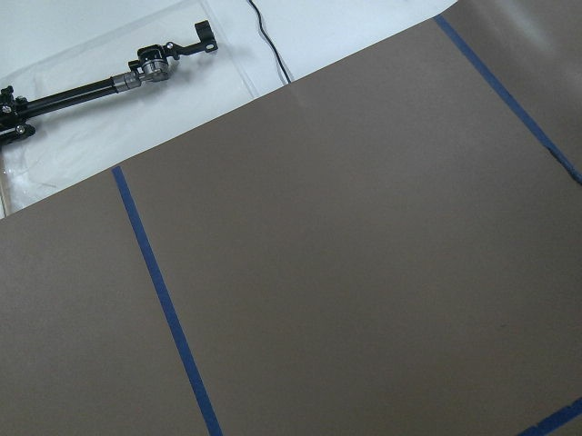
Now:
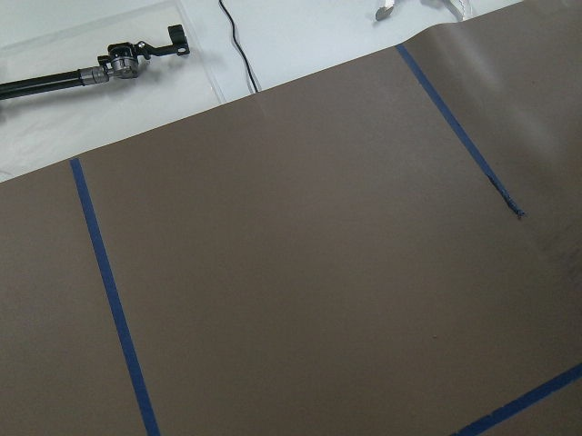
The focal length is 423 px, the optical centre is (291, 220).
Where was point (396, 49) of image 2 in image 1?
[434, 21]
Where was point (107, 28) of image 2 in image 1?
[135, 32]
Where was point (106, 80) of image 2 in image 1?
[139, 85]
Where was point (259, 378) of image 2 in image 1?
[319, 377]
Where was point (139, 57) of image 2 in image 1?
[169, 58]
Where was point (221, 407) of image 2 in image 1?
[283, 408]
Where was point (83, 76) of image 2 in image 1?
[116, 83]
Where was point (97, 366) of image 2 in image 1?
[157, 373]
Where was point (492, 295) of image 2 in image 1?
[562, 277]
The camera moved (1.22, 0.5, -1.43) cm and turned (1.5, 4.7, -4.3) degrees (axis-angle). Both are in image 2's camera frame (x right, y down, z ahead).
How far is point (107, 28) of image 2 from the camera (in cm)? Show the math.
Same point in image 1: (135, 32)
Lens distortion: small
With the camera's turn undone = (135, 32) rotated by (-1.5, -4.7, 4.3) degrees = (111, 27)
Shift in x = 111 - 107 = 4 px, too small to triangulate
Estimated depth: about 64.9 cm
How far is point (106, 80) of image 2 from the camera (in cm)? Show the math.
Same point in image 1: (139, 85)
Lens distortion: small
With the camera's turn undone = (139, 85) rotated by (-1.5, -4.7, 4.3) degrees = (111, 80)
Shift in x = 111 - 106 = 5 px, too small to triangulate
Estimated depth: about 59.0 cm
